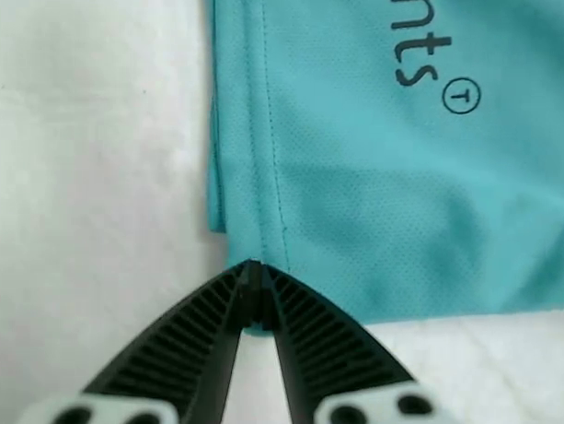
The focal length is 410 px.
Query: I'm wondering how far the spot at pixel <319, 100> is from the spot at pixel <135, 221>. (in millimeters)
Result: 75 millimeters
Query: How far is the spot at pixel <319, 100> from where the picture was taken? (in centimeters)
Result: 13.8 centimeters
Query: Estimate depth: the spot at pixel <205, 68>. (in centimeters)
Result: 14.4 centimeters
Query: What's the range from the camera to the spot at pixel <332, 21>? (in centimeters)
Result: 13.9 centimeters
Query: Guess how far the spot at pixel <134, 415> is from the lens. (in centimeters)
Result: 7.1 centimeters
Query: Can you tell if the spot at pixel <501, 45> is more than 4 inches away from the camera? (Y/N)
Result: Y
